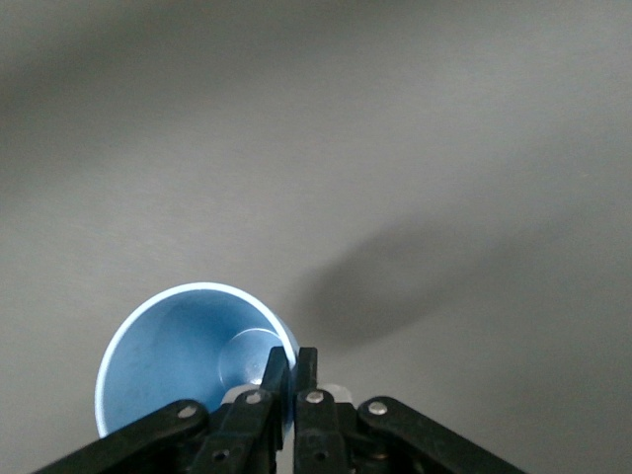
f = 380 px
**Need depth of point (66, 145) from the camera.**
12.7 inches

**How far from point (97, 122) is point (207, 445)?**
12.5 inches

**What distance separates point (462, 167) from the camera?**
12.8 inches

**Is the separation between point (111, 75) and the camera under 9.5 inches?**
no

